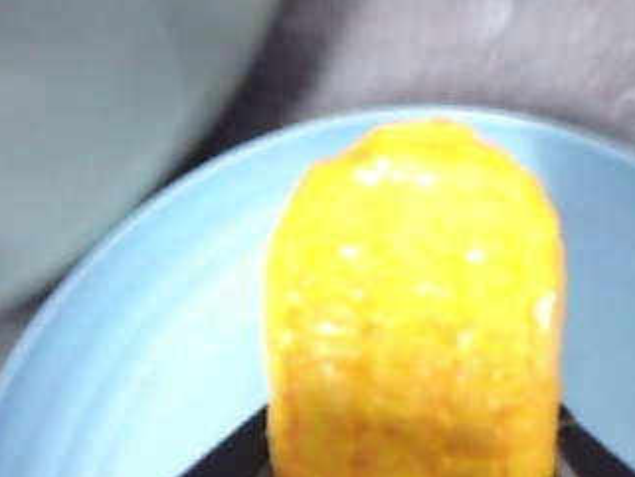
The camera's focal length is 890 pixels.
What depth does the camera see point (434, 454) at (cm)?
I'd say 9.4 cm.

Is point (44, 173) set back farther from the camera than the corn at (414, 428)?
Yes.

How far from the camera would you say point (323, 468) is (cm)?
I'd say 9.7 cm.

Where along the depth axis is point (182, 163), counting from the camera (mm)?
219 mm, roughly.

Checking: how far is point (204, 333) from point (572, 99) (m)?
About 0.103 m, straight-line.

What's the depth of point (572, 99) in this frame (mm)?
Roughly 203 mm from the viewpoint.

